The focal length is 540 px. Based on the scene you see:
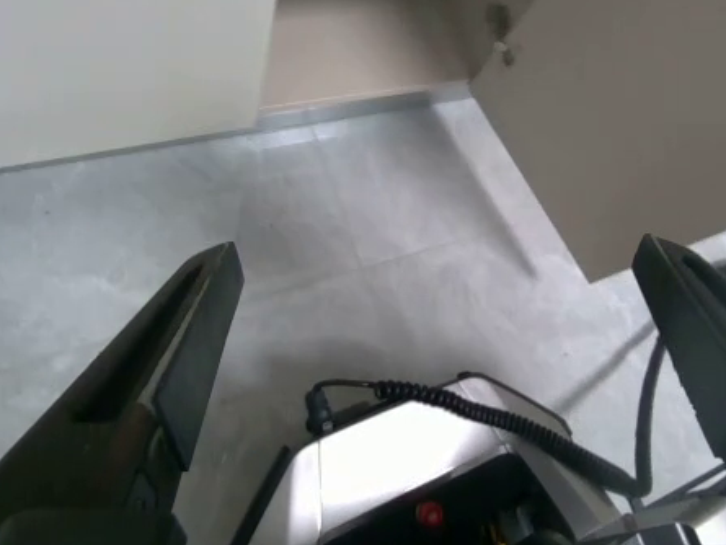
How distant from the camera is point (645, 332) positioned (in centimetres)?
98.7

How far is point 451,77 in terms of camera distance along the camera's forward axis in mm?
854

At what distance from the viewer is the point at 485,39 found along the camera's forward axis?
2.671ft

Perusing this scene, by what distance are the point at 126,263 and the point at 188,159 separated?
0.183 meters

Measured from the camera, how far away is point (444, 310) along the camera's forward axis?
0.886 metres

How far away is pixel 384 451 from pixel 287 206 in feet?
1.423

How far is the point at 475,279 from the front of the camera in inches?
36.06

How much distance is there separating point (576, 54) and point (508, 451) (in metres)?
0.514

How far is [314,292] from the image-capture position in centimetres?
83.5

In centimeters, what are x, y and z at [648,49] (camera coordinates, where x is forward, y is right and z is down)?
(59.1, 33.1, -25.8)

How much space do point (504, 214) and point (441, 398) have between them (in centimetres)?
45.9

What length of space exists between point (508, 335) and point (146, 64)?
671 millimetres

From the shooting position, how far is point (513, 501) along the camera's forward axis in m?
0.621

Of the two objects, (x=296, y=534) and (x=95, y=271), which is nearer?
(x=296, y=534)

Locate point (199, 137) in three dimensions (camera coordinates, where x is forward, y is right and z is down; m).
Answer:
(0.845, -0.250, -0.208)

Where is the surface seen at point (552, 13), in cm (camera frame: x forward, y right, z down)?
(68.3, 25.0, -34.1)

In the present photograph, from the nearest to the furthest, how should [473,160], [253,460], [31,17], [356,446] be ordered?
[31,17]
[356,446]
[253,460]
[473,160]

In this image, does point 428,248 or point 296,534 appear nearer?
point 296,534

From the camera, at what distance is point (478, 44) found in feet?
2.724

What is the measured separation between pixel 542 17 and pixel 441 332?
0.489 metres

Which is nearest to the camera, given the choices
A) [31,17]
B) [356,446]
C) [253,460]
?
[31,17]

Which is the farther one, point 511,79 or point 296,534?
point 511,79

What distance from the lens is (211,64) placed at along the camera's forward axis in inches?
23.37
